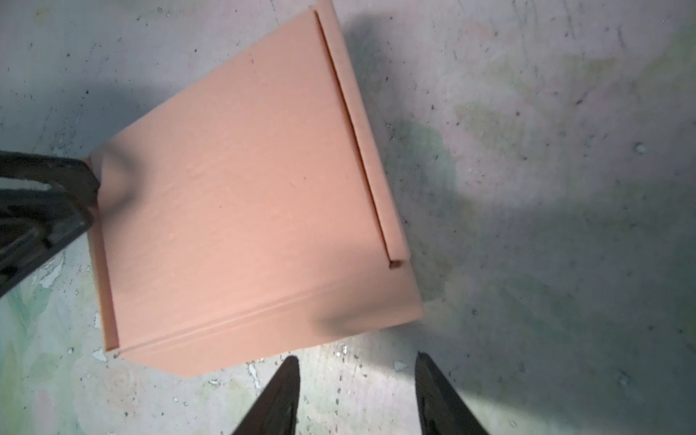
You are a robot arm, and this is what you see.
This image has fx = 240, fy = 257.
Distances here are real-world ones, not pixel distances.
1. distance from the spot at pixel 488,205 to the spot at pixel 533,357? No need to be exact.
about 0.07 meters
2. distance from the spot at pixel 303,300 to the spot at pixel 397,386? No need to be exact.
about 0.07 meters
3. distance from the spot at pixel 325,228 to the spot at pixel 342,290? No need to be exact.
about 0.02 meters
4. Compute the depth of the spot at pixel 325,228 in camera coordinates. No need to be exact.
about 0.09 meters
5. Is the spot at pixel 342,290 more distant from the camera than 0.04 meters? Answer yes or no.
yes
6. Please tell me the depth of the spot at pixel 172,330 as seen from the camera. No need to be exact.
about 0.11 meters
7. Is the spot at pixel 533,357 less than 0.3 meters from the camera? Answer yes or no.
yes
